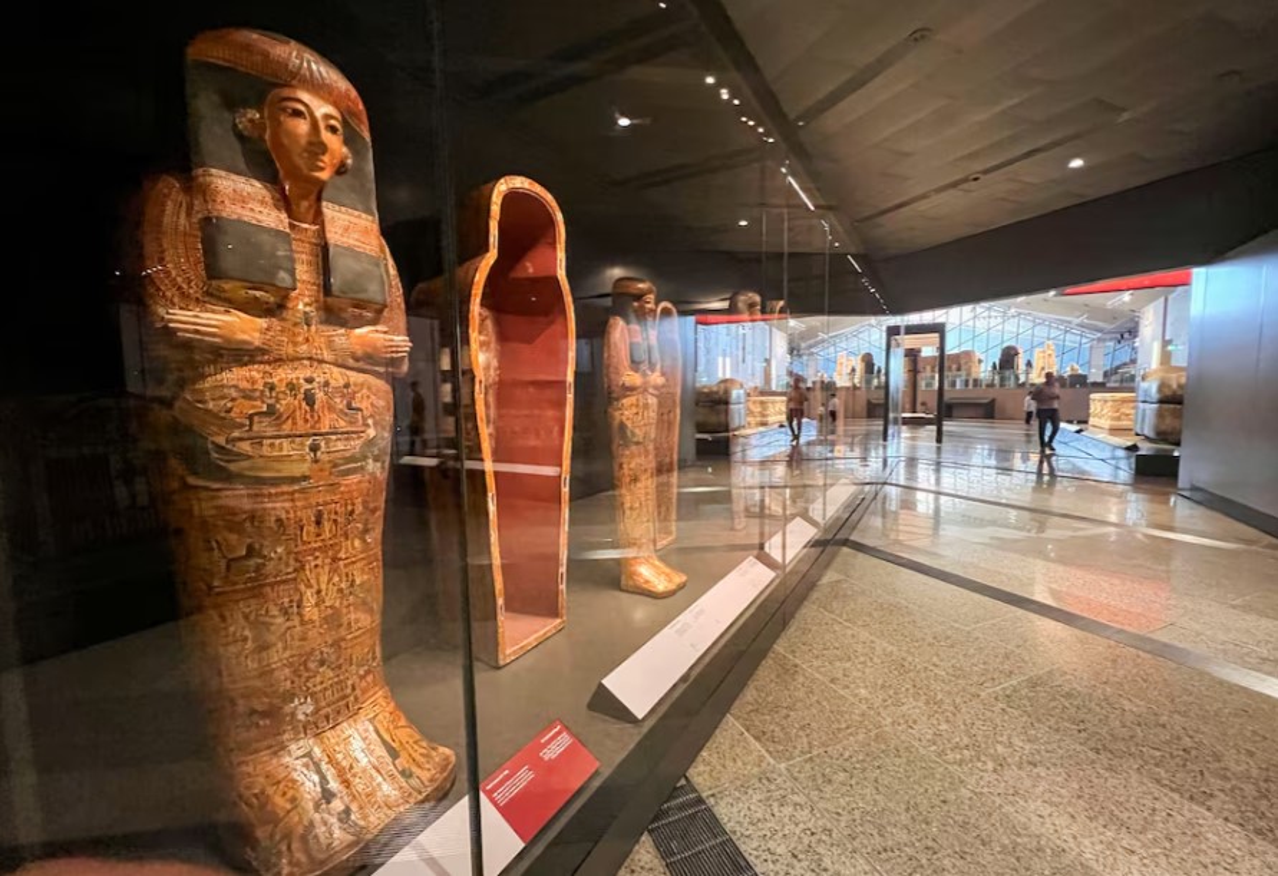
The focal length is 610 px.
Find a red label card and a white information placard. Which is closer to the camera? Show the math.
Red label card: pixel (540, 780), depth ~ 190.2 cm
White information placard: pixel (686, 640), depth ~ 262.1 cm
Depths: 190.2 < 262.1
Closer: red label card
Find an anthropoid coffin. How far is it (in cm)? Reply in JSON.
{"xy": [514, 413], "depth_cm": 289.3}
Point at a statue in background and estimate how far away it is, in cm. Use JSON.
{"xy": [636, 435], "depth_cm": 331.9}
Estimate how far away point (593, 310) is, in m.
3.27
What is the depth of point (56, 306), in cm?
171.4
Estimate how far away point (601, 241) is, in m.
3.31
